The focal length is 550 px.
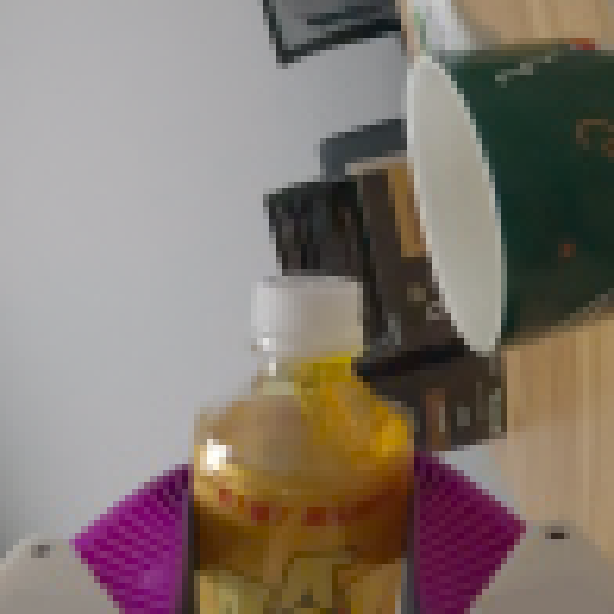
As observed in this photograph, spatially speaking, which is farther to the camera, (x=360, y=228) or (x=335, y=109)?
(x=335, y=109)

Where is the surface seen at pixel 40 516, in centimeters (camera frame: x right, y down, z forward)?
(-101.2, 83.8, 182.0)

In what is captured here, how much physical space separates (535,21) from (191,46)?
1.436 meters

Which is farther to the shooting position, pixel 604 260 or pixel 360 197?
pixel 360 197

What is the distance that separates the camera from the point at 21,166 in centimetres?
152.7

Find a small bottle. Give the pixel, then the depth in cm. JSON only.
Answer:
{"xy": [297, 516], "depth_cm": 10.7}

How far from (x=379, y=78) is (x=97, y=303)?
1.101m

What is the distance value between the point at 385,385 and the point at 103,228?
4.440 ft

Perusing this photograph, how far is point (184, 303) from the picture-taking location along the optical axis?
1636mm

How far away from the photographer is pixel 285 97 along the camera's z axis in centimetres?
149.6

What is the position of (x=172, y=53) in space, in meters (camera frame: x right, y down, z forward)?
(-0.401, -0.739, 1.456)

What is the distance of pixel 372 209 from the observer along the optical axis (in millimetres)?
394

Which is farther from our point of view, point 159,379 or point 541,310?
point 159,379

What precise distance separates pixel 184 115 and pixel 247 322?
645 millimetres

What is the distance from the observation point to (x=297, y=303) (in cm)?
11.4

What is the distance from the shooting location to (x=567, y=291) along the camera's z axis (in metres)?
0.121

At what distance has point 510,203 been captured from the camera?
11.0cm

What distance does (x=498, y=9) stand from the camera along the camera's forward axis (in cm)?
27.7

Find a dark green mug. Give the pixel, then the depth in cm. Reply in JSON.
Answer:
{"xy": [573, 153], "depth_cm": 10.9}
